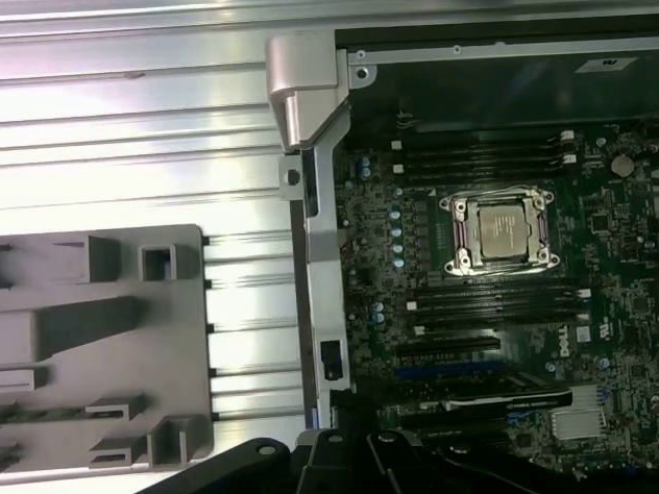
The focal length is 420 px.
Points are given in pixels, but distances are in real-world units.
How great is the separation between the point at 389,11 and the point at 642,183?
0.278 m

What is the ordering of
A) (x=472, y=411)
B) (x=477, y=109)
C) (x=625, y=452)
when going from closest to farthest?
1. (x=472, y=411)
2. (x=477, y=109)
3. (x=625, y=452)

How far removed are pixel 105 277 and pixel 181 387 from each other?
11.5 cm

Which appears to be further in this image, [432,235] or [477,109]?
[432,235]

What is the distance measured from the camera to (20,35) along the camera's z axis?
1.246 feet

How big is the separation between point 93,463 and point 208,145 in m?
0.288

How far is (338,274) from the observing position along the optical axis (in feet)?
0.675

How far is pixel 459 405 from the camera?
0.942 feet

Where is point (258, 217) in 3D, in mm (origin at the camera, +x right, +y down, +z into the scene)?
(-65, -27, 376)

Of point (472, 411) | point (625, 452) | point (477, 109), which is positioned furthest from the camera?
point (625, 452)

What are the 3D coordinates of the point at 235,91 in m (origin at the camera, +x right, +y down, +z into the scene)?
(-0.087, -0.144, 0.381)

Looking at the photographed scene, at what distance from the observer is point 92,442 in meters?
0.355

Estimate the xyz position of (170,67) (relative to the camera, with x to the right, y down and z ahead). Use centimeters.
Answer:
(-14.7, -16.7, 38.1)

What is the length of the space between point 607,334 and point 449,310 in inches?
5.62

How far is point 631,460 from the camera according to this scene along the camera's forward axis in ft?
1.166

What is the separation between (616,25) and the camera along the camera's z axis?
0.217 m

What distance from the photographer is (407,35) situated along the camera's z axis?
0.699 ft

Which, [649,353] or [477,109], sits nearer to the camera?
[477,109]

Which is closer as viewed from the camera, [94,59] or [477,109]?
[477,109]

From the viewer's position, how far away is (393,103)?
286 mm

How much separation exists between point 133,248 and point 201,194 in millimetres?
77

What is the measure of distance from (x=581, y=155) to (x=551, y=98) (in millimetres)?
95

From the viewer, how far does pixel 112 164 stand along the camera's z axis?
1.233 feet
